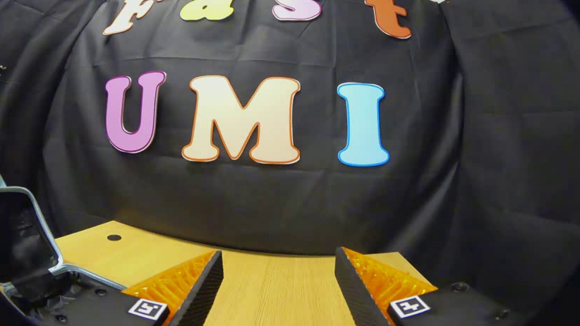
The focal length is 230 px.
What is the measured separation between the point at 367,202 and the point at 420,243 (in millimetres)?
346

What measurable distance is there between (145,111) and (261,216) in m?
0.555

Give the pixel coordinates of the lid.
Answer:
[1,230]

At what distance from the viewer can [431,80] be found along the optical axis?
69.6 centimetres

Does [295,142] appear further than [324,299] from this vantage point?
Yes

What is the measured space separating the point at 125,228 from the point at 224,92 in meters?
0.685

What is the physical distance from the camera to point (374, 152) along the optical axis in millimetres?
682

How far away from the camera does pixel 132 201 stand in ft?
2.127

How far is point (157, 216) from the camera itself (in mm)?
660

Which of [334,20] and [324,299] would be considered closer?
[324,299]

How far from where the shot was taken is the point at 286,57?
0.675m

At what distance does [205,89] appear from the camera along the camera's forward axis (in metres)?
0.643

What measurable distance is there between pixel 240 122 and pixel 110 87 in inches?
22.50

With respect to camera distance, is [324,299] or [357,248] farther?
[357,248]

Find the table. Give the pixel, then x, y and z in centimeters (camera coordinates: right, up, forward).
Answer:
(280, 322), at (-1.5, -38.6, 36.6)

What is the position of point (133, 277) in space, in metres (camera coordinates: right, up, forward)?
(-0.403, -0.352, 0.412)

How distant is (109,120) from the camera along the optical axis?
62.0 cm

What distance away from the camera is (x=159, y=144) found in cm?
63.7

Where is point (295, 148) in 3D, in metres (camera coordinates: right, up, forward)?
(0.016, 0.049, 0.669)
